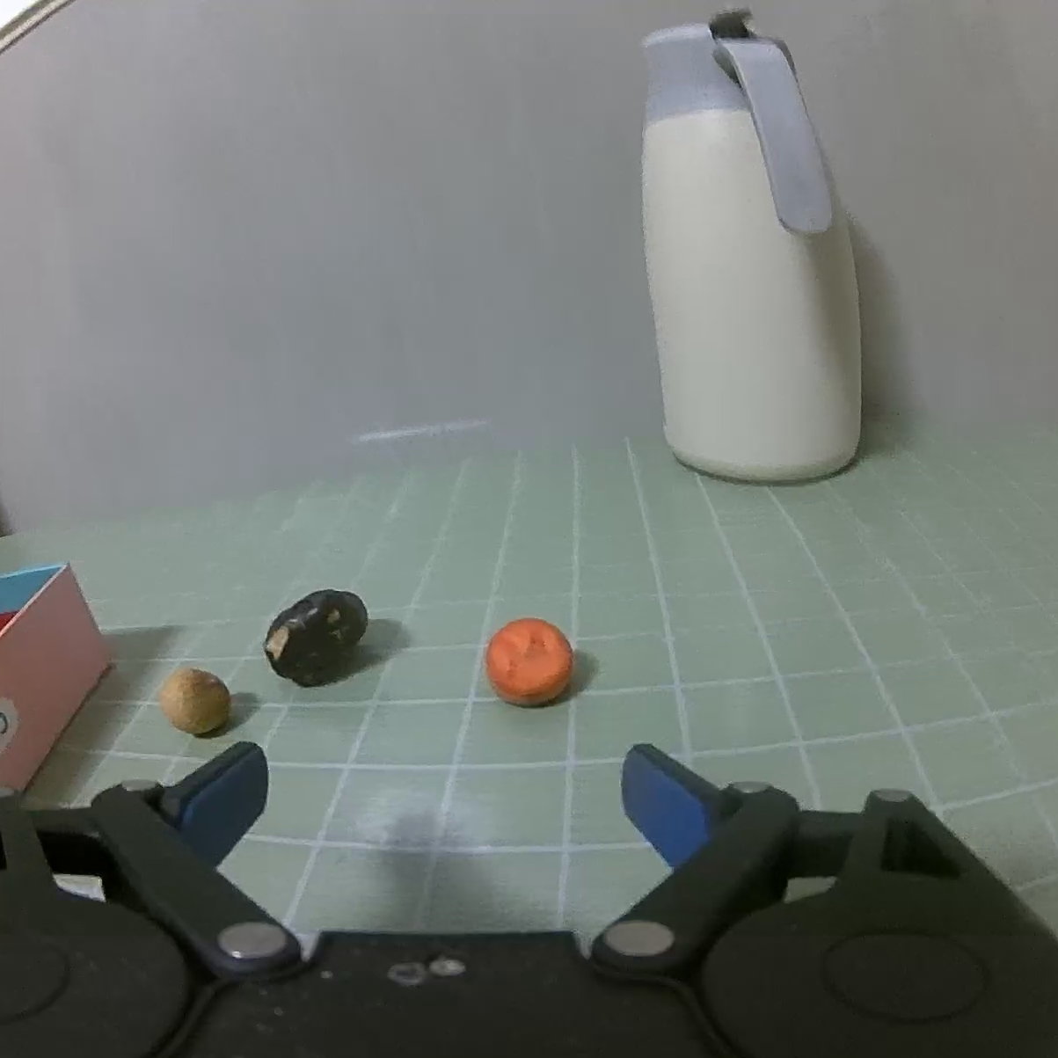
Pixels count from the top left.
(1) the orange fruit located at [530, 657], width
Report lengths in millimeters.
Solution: 30 mm
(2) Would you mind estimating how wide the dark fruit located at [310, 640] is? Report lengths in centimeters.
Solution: 3.2 cm
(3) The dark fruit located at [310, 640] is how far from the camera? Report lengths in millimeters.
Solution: 248 mm
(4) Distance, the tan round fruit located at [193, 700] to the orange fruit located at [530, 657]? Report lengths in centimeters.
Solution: 12.7 cm
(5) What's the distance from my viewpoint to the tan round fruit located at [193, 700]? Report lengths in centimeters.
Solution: 23.4 cm
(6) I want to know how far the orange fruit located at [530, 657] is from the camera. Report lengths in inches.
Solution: 8.7 in
